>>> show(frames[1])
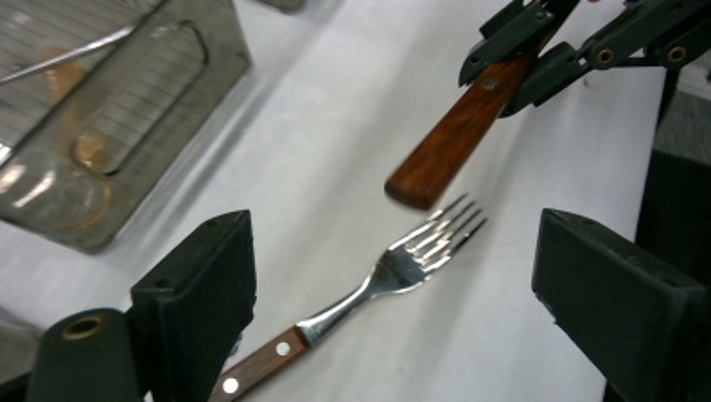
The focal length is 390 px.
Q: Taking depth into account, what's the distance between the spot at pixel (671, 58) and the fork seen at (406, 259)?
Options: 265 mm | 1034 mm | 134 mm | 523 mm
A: 134 mm
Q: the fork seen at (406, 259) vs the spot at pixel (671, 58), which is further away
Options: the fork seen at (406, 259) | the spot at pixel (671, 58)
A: the fork seen at (406, 259)
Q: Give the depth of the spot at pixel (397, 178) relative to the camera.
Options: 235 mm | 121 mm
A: 121 mm
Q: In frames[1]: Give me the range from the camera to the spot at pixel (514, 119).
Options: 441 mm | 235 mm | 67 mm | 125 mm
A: 235 mm
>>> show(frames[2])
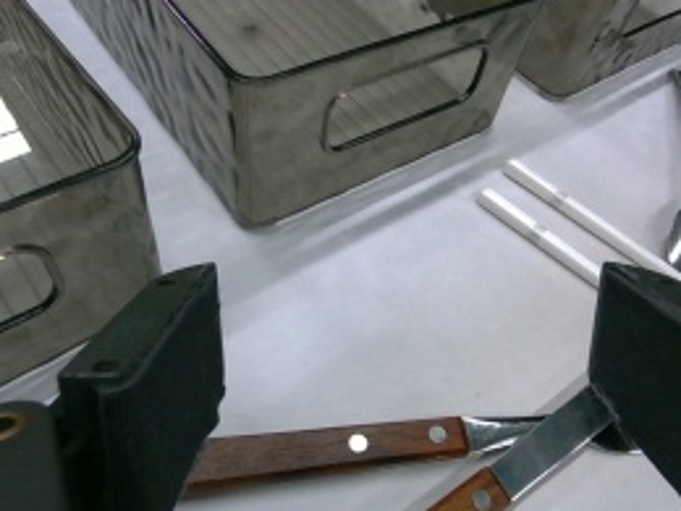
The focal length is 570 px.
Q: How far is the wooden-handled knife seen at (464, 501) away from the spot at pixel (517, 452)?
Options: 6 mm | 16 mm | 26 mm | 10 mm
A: 26 mm
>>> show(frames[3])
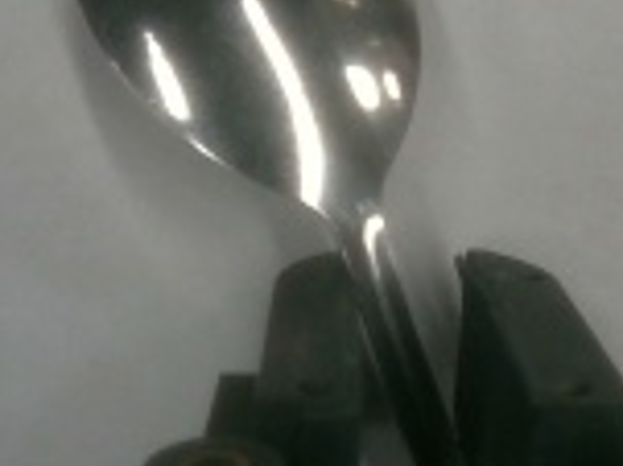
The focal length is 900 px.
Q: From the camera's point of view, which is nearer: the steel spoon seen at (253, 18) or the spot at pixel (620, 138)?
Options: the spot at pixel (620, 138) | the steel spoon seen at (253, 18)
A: the steel spoon seen at (253, 18)
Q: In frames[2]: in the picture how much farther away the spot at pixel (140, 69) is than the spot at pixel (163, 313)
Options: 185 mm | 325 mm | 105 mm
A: 185 mm
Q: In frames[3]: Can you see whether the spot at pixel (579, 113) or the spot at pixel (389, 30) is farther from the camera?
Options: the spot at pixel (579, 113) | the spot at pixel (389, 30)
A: the spot at pixel (579, 113)
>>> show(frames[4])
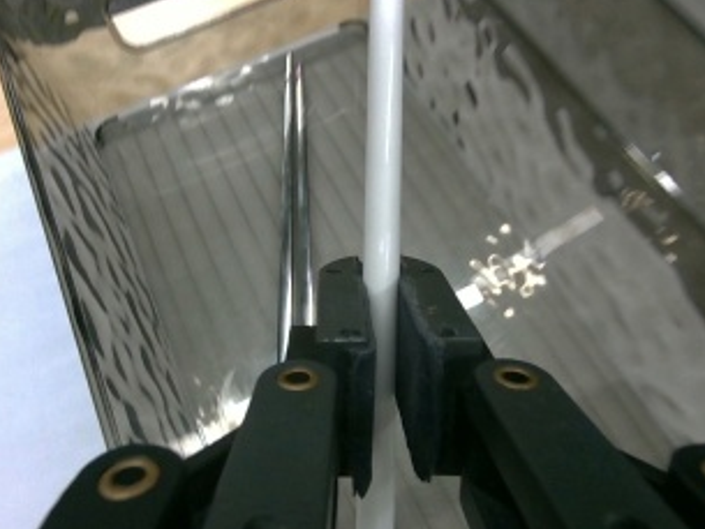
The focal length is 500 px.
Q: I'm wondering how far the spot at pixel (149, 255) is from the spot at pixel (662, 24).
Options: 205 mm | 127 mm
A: 205 mm
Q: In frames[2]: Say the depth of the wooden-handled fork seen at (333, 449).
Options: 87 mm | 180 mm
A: 180 mm
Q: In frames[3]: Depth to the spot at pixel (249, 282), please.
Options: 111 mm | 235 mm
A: 111 mm
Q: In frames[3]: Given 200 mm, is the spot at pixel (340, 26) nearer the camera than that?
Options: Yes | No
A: Yes
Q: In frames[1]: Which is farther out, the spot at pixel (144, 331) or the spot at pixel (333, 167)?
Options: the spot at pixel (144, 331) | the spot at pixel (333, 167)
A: the spot at pixel (333, 167)
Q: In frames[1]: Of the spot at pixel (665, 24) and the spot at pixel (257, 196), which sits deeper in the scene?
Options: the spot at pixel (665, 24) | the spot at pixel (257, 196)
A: the spot at pixel (257, 196)
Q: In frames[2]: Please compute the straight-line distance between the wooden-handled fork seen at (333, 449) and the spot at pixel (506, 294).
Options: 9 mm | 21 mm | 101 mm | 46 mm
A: 101 mm
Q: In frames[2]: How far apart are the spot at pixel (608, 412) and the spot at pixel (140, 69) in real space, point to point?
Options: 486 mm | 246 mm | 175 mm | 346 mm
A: 246 mm
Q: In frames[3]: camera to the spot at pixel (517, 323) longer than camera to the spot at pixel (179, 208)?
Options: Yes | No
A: No
